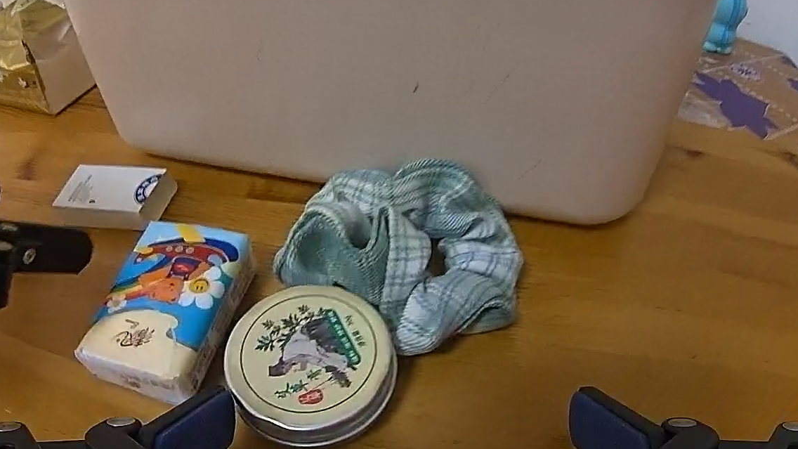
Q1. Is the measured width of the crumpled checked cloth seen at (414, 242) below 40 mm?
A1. Nope.

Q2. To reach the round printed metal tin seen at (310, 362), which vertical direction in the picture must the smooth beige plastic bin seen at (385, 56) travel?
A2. Down.

